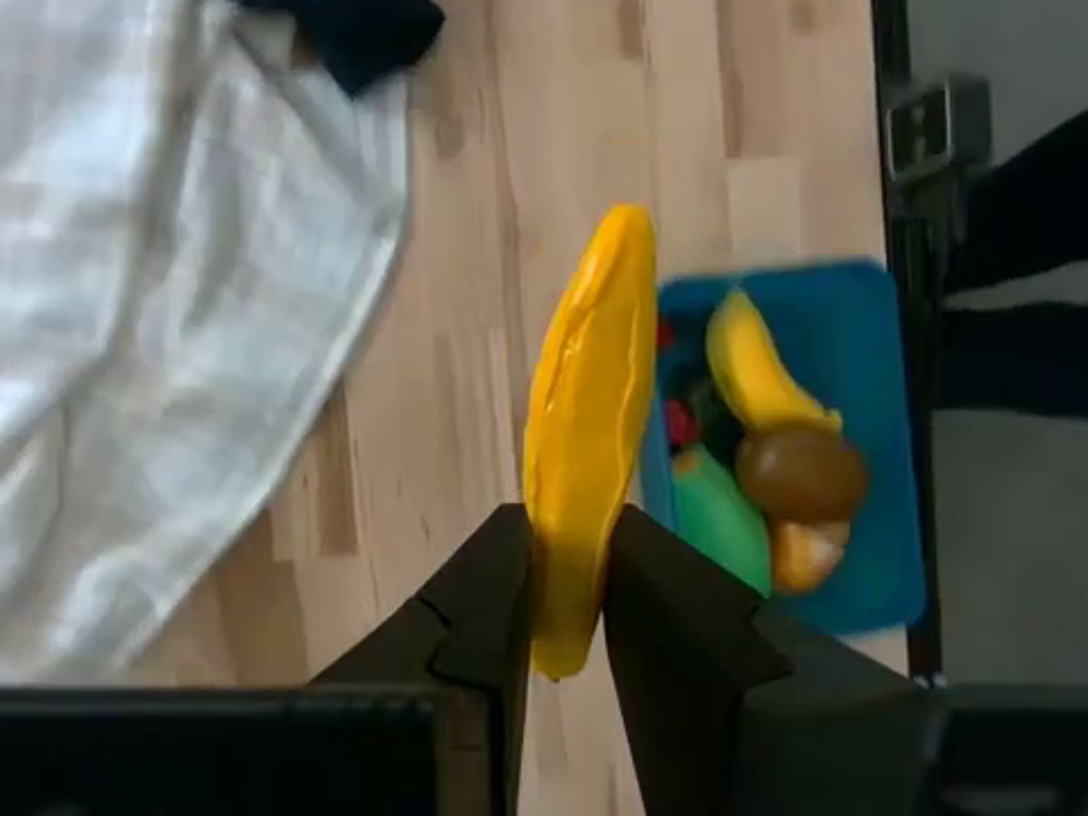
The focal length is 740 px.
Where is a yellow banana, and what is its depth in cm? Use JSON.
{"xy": [765, 395], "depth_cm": 38.5}
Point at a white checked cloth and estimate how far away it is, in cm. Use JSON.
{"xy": [100, 205], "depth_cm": 35.7}
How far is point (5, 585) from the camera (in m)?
0.33
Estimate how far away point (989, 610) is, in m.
1.37
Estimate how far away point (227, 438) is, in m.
0.38
